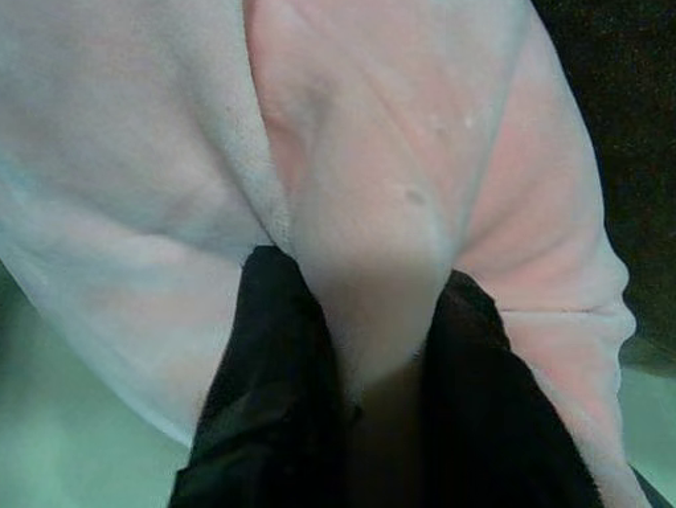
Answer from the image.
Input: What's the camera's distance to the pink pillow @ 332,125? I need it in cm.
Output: 6.8
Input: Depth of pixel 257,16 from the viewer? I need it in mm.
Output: 70
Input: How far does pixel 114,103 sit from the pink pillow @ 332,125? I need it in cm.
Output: 3.9
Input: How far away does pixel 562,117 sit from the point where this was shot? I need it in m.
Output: 0.099
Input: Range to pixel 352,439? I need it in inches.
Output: 2.7
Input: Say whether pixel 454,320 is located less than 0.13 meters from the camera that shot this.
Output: yes
